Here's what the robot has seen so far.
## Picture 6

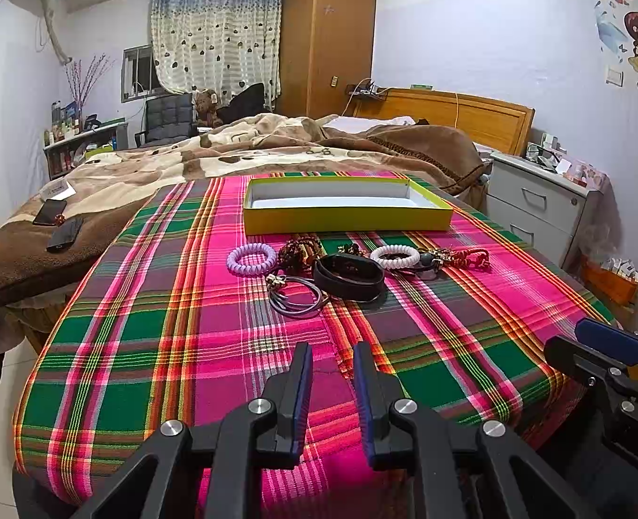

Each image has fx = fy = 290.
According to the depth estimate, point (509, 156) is 34.8 in from the camera.
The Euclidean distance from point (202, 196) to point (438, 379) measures 18.5 in.
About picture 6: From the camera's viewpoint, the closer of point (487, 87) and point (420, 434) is point (420, 434).
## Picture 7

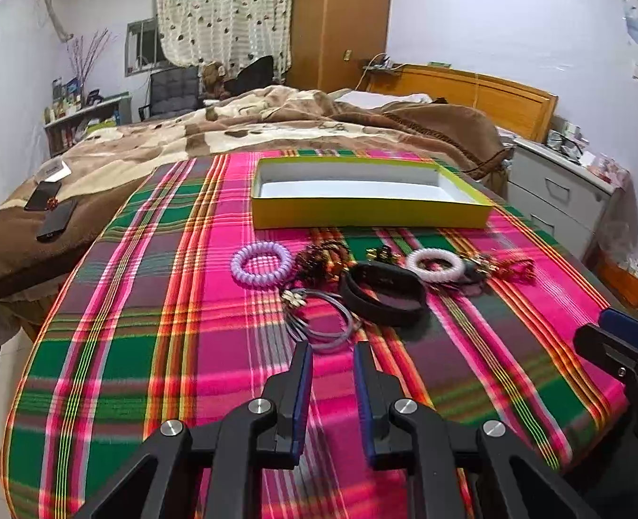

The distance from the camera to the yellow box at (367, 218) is 11.7 in.
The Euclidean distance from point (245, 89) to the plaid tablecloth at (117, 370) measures 100.0 in.
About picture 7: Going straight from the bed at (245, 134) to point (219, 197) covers 24.3 in.
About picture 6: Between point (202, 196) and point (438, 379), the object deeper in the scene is point (202, 196).
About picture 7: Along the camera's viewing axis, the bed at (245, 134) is 33.9 in out.
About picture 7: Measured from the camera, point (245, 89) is 83.4 in away.
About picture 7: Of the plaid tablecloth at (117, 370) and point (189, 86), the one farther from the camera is point (189, 86).
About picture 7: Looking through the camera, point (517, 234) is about 12.7 in away.
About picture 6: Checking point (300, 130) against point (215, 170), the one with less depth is point (215, 170).
